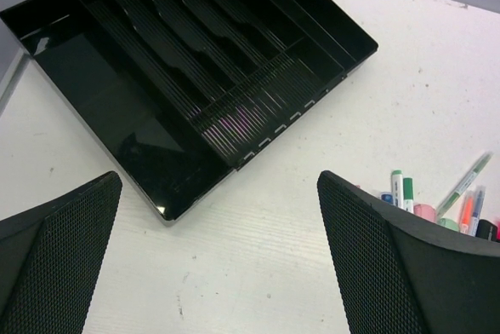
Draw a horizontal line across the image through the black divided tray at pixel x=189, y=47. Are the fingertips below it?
yes
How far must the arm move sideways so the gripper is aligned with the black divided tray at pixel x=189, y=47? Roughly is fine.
left 5 centimeters
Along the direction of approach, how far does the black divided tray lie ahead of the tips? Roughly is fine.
32 centimeters
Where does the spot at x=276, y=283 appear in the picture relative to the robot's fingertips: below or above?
below
